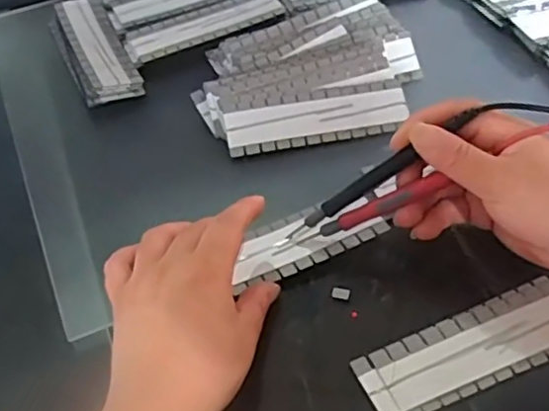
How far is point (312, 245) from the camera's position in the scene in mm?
388

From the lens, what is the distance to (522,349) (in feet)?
1.136

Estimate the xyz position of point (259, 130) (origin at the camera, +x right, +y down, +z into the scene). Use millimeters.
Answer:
(-10, -52, 438)

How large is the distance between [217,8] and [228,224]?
0.873 ft

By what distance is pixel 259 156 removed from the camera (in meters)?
0.437

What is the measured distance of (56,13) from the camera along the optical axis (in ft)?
1.754

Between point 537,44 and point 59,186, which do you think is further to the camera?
point 537,44

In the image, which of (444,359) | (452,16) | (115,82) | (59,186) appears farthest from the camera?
(452,16)

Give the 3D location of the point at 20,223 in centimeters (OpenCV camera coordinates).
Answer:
(-16.8, 1.2, 40.8)

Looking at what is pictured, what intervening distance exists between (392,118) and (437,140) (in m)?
0.105

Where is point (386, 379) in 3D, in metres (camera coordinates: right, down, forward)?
(0.058, 0.091, 0.339)

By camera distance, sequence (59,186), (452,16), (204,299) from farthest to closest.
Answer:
1. (452,16)
2. (59,186)
3. (204,299)

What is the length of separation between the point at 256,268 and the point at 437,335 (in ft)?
0.350

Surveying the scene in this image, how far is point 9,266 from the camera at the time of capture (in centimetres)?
39.3

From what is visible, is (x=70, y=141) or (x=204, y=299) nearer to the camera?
(x=204, y=299)

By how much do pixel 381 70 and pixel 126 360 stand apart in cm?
28.6

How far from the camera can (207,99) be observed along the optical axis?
1.478 feet

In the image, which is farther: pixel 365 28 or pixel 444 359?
pixel 365 28

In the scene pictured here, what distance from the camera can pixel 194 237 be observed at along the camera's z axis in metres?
0.330

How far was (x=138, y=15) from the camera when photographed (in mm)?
531

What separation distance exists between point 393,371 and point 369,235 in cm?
8.5

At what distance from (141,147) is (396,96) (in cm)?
18.4

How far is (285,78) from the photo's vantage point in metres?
0.455
